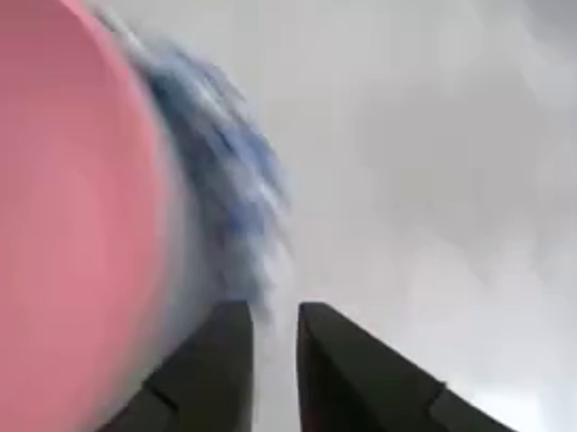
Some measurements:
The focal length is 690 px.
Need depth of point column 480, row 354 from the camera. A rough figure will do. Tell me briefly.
Close to 315 mm.
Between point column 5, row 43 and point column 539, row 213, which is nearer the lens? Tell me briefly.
That would be point column 5, row 43.
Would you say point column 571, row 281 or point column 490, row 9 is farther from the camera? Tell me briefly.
Point column 490, row 9.
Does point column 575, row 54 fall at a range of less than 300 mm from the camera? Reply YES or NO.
NO.
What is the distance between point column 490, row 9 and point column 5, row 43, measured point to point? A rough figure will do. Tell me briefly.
Around 286 mm.
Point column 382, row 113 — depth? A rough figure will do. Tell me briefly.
366 mm from the camera.
